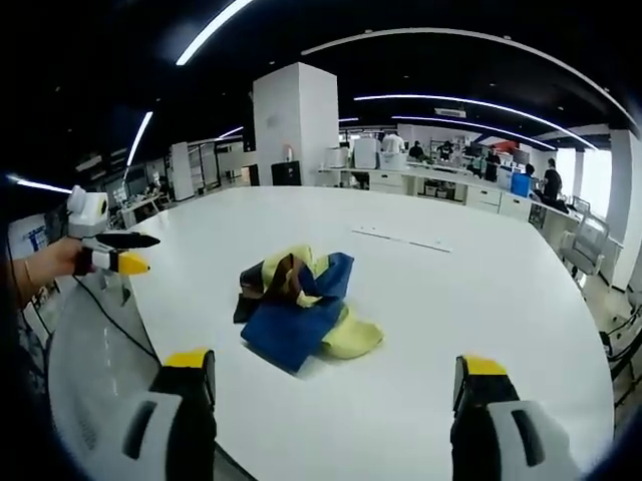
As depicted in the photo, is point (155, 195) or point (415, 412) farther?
point (155, 195)

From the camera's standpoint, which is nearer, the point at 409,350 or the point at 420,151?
the point at 409,350

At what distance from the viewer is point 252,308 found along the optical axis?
1.038ft

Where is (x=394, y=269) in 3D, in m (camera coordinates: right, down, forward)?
(0.132, 0.024, 0.426)

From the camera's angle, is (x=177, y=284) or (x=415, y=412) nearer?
(x=415, y=412)

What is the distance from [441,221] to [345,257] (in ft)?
1.809

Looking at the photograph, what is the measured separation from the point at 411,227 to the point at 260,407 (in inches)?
24.37

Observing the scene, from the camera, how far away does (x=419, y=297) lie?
1.123 ft

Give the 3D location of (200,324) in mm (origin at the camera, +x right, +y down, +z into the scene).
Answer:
(-220, 113, 294)

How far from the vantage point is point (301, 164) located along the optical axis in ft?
8.595

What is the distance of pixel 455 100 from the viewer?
125.95 inches

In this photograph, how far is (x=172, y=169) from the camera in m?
4.545

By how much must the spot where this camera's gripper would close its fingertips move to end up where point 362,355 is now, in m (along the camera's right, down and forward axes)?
(0.029, 0.069, 0.119)

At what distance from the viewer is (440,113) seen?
14.412 feet

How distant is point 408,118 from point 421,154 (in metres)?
1.629

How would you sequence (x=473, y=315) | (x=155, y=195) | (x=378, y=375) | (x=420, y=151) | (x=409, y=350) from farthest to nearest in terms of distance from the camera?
(x=420, y=151) → (x=155, y=195) → (x=473, y=315) → (x=409, y=350) → (x=378, y=375)

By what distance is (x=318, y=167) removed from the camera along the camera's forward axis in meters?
2.833

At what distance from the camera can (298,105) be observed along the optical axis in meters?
2.254

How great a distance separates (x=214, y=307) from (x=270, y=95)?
3275 millimetres

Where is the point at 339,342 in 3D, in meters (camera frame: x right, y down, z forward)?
(0.010, 0.105, 0.247)

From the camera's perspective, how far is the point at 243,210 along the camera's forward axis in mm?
935

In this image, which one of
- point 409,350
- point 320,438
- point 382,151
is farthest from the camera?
point 382,151

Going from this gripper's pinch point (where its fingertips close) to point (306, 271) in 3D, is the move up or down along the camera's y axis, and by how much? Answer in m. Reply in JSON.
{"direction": "up", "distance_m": 0.037}

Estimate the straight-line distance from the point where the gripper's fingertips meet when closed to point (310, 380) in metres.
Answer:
0.132

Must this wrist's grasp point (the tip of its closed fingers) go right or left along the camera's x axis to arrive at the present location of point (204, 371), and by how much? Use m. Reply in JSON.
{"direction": "left", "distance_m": 0.069}

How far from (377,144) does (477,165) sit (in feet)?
12.448

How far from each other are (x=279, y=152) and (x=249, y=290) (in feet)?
9.573
